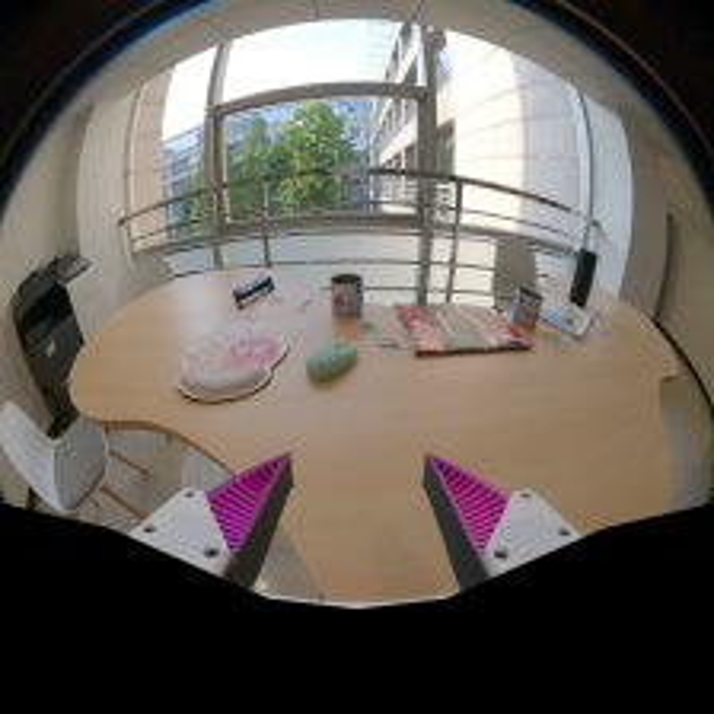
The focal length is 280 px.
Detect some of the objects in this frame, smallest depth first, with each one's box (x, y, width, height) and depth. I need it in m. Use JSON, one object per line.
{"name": "green computer mouse", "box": [306, 341, 51, 41], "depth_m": 0.449}
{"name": "pink mouse pad", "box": [175, 322, 112, 80], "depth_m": 0.475}
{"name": "mug", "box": [510, 287, 32, 41], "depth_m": 0.564}
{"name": "mug", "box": [332, 274, 31, 45], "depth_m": 0.570}
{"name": "red magazine", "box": [395, 303, 137, 51], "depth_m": 0.577}
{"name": "black stapler", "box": [233, 277, 41, 32], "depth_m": 0.688}
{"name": "black bottle", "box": [571, 249, 28, 57], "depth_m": 0.729}
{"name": "white chair", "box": [118, 255, 57, 51], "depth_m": 1.157}
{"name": "white chair", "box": [491, 236, 45, 76], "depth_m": 1.407}

